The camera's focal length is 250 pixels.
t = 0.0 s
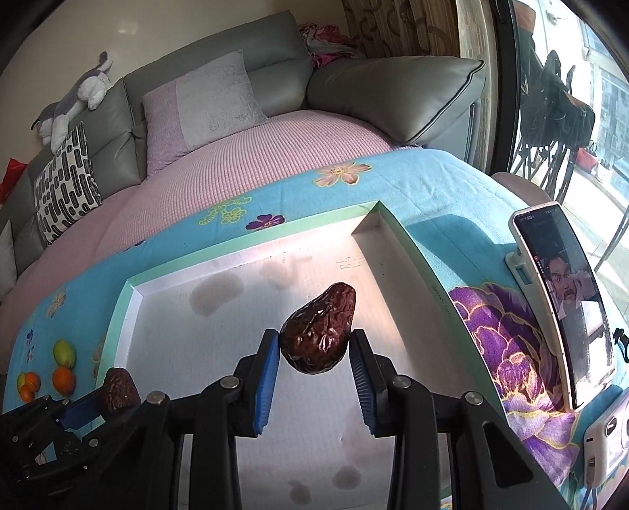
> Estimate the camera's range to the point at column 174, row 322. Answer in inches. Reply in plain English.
It's about 8.2 inches away.
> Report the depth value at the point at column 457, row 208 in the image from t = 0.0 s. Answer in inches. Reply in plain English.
9.6 inches or so.
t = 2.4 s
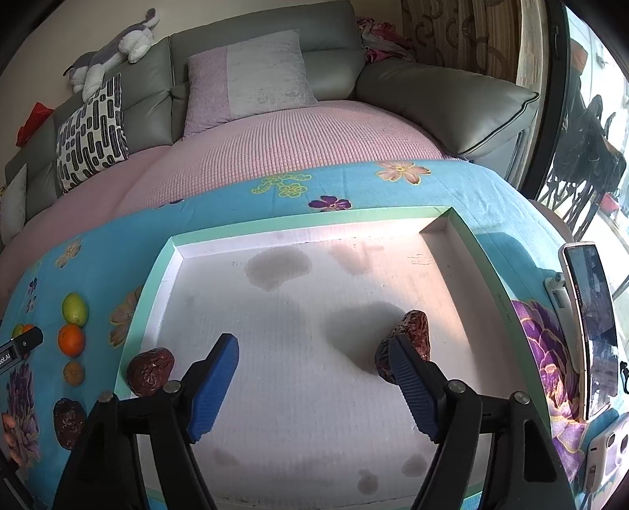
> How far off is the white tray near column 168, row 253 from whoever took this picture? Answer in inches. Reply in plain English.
It's roughly 8.7 inches from the lens.
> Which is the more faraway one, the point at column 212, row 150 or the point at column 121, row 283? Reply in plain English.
The point at column 212, row 150 is farther.
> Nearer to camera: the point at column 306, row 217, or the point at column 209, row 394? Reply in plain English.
That would be the point at column 209, row 394.
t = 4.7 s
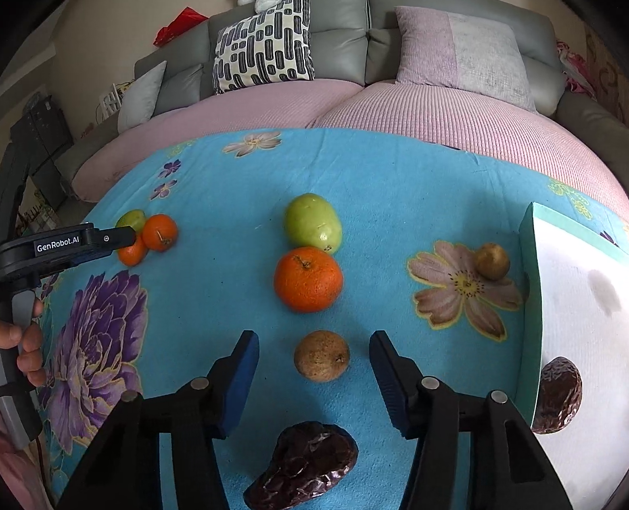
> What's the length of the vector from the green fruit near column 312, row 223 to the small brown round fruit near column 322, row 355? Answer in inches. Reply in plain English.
About 3.2 inches.
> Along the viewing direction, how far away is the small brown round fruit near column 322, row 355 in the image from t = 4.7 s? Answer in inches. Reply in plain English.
It's 4.2 inches away.
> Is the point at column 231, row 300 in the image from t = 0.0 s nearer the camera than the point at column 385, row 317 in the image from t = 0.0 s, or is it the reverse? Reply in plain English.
That's the point at column 385, row 317 in the image from t = 0.0 s.
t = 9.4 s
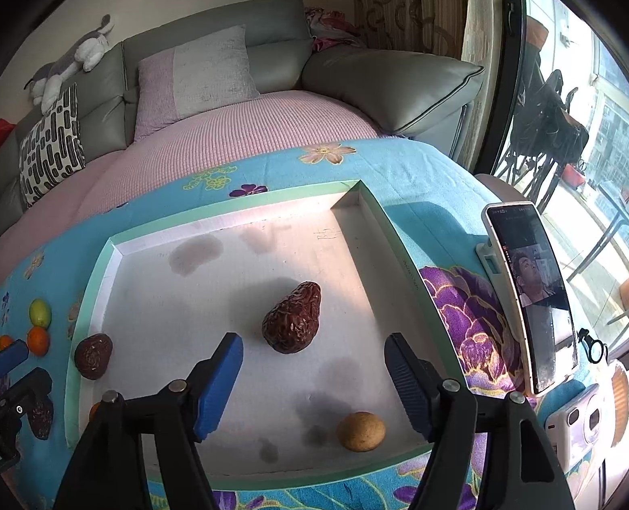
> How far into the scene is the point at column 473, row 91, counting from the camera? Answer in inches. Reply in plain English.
About 15.0 inches from the camera.
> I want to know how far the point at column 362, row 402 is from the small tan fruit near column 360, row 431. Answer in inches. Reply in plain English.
Roughly 1.1 inches.
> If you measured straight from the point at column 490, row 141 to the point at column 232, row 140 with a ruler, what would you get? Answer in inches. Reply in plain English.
Around 35.2 inches, point to point.
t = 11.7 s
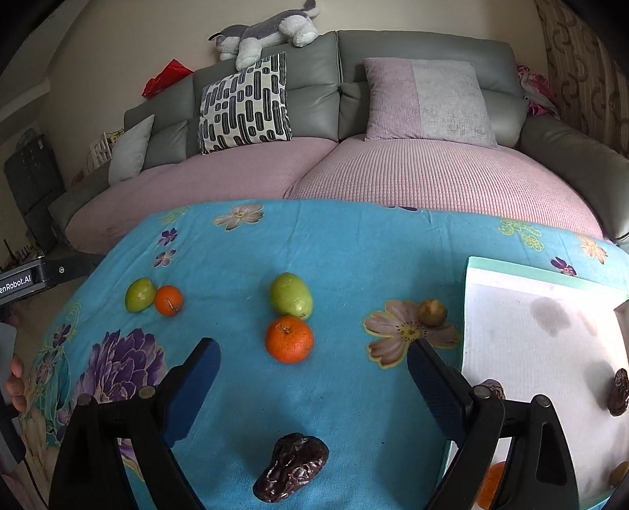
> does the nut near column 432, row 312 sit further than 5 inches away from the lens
Yes.
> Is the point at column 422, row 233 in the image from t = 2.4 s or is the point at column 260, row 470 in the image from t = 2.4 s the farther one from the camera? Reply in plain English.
It would be the point at column 422, row 233 in the image from t = 2.4 s.
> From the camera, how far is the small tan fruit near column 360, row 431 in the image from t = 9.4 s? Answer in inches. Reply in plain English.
Roughly 4.2 inches.
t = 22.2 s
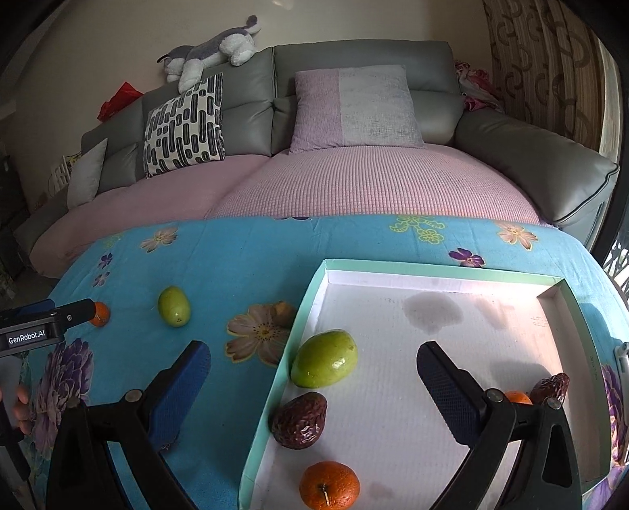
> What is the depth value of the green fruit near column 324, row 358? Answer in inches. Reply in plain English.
About 6.2 inches from the camera.
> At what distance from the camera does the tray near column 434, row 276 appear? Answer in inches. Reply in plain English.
About 8.9 inches from the camera.
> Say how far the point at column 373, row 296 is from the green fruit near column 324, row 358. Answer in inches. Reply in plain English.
approx 3.9 inches
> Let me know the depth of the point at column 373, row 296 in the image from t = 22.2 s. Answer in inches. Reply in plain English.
The point at column 373, row 296 in the image from t = 22.2 s sits about 9.4 inches away.
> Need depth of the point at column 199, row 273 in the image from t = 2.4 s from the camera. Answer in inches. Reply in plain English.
Roughly 9.0 inches from the viewpoint.
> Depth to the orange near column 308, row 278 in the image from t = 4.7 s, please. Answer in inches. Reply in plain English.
Its depth is about 5.1 inches.
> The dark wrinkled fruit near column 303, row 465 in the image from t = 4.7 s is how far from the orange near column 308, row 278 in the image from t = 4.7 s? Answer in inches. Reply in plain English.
Straight line: 3.5 inches.
